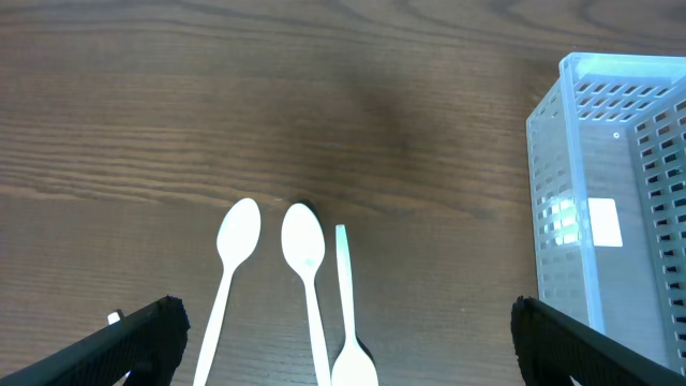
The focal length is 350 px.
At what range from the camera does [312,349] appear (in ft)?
0.970

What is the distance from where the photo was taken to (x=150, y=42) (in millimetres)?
385

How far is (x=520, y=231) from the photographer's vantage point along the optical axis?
0.322 meters

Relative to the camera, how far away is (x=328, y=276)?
31.3 cm

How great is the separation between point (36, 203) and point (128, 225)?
96 mm

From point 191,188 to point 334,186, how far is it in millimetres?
139

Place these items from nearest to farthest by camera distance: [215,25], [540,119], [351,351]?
[351,351]
[540,119]
[215,25]

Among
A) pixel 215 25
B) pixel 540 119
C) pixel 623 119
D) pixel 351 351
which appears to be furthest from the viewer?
pixel 215 25

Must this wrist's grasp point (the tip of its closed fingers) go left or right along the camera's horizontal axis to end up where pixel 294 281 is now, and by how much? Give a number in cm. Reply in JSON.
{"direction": "left", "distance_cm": 4.5}

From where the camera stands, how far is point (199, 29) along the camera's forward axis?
389mm

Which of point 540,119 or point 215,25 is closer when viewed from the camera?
point 540,119

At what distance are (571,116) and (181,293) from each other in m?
0.353

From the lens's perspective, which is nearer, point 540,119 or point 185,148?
point 540,119

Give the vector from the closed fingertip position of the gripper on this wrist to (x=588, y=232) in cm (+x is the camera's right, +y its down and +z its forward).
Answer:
(16.7, -0.7, 14.0)

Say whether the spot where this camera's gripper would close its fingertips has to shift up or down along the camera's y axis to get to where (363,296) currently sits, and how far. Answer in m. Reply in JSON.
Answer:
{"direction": "down", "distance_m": 0.057}

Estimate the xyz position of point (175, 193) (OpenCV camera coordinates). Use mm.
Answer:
(-165, 0, 336)

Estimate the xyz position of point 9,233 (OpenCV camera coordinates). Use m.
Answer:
(-0.318, 0.037, 0.326)

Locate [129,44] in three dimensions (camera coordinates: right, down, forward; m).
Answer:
(-0.242, -0.166, 0.384)

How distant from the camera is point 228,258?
31.6 centimetres

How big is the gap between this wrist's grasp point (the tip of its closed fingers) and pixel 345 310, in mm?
219

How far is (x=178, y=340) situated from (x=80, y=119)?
37.1 centimetres

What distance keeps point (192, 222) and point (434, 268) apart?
0.229 m

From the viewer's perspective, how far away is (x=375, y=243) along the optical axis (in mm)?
320

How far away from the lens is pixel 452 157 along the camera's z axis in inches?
13.52

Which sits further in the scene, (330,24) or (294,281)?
(330,24)

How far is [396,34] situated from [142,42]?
0.283m

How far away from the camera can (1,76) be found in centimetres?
37.4
